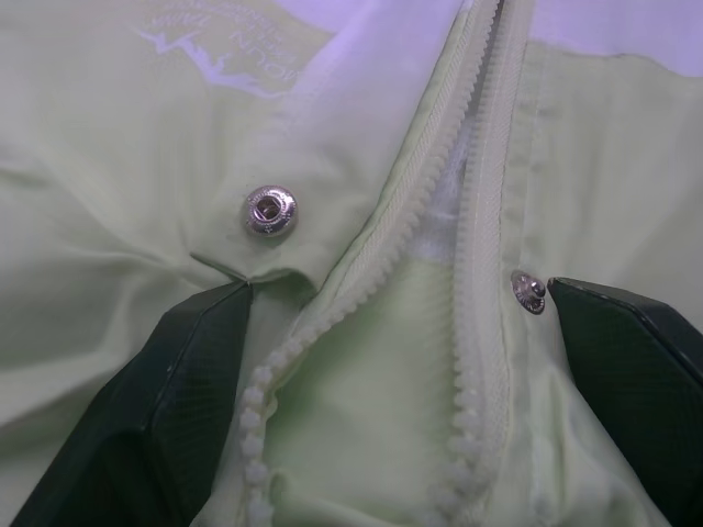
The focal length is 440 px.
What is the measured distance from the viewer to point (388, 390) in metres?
0.09

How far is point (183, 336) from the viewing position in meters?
0.07

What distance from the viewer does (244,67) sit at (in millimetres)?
134

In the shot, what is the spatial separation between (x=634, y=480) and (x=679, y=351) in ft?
0.08

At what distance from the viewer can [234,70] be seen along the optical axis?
0.13 m

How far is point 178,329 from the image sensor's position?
0.07 m

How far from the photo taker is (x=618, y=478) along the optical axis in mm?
73

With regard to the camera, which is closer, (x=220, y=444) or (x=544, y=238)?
(x=220, y=444)

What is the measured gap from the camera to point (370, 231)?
0.10m

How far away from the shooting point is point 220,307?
0.261 feet

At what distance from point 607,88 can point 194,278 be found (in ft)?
0.45

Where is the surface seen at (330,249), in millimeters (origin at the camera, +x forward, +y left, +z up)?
(95, 5, 3)

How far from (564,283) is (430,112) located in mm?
56

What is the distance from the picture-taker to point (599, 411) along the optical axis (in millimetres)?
82

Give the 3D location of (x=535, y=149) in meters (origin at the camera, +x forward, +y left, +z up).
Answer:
(0.119, -0.051, 0.032)

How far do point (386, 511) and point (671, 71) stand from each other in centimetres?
16.2

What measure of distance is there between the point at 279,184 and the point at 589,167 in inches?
3.41

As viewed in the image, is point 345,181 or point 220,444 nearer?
point 220,444

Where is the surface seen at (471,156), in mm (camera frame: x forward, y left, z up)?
(110, -31, 28)

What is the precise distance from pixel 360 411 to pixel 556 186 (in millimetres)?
80
